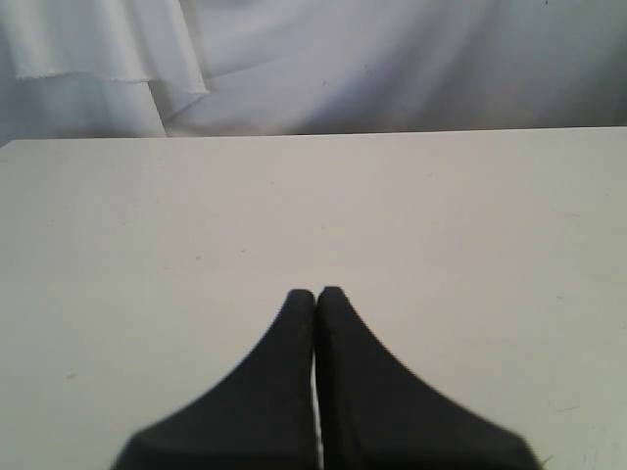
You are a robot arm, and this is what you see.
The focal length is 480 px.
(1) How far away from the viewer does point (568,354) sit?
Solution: 33.4 cm
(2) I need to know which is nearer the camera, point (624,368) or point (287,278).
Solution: point (624,368)
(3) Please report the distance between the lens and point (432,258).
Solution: 43.2 cm
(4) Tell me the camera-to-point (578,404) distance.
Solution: 30.2 cm
